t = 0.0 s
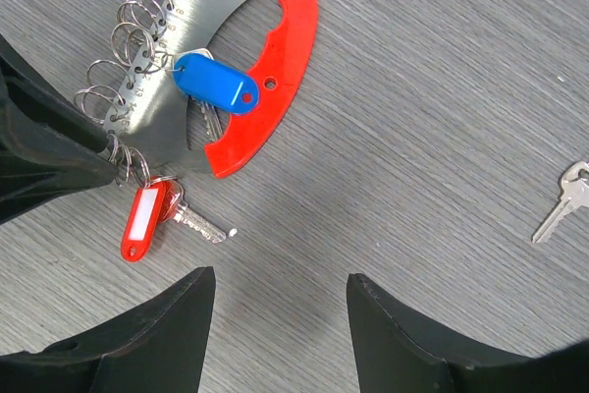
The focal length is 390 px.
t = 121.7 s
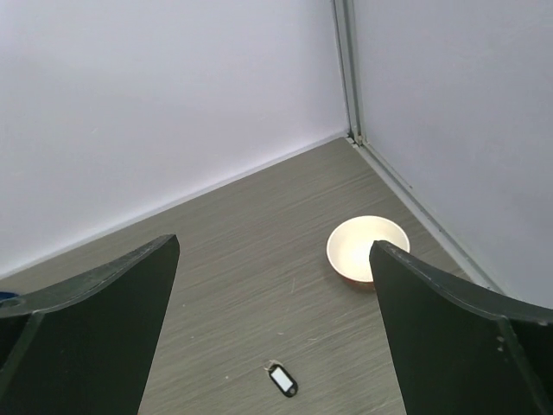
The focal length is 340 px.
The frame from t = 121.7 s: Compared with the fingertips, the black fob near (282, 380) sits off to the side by 0.008 meters to the right.
